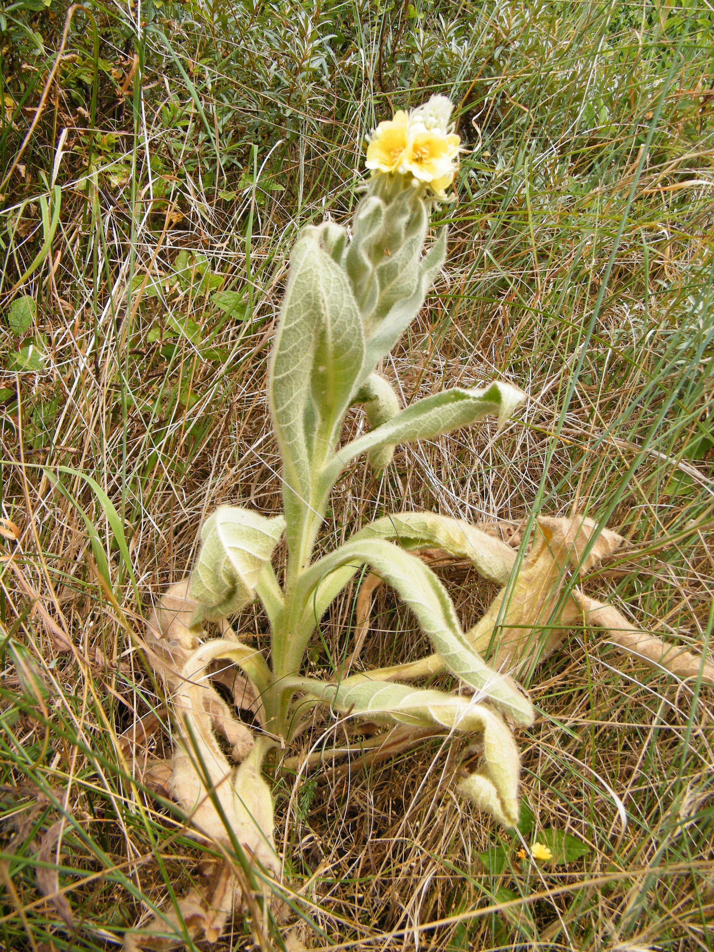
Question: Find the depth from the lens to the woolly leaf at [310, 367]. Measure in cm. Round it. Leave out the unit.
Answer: 42

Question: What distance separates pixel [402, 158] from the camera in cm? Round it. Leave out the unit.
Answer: 40

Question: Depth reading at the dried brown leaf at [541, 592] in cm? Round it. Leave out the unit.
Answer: 50

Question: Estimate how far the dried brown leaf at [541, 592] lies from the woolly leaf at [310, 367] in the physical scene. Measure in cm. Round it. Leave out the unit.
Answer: 20

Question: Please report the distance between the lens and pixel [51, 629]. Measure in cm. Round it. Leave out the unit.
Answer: 46

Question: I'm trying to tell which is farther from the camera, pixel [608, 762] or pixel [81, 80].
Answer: pixel [81, 80]

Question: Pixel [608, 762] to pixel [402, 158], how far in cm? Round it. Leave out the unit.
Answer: 35

